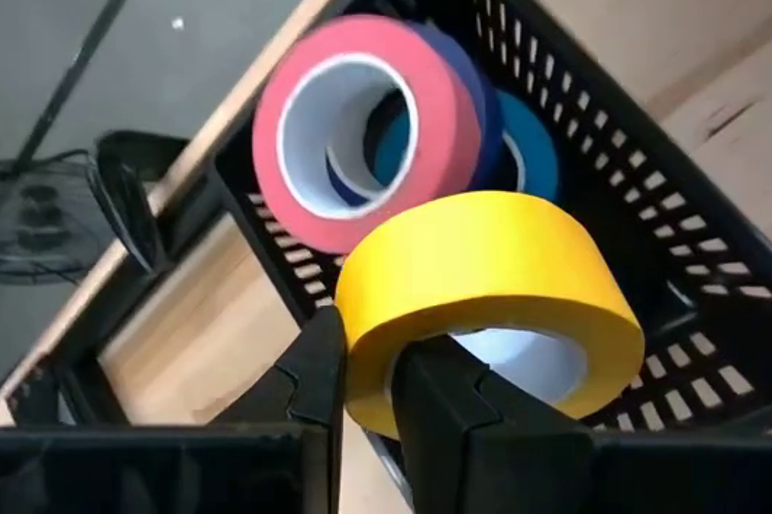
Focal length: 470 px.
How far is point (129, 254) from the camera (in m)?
0.229
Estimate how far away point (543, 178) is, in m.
0.143
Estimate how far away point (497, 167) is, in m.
0.144
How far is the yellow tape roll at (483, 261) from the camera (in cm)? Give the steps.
Real span ≈ 4.9 cm
Opposite edges: (345, 325), (619, 294)
Apparent span = √((619 − 345)² + (325 − 294)²) = 276 px
Distance = focal length × real span / apparent span = 470 × 4.9 / 276 = 8.3 cm
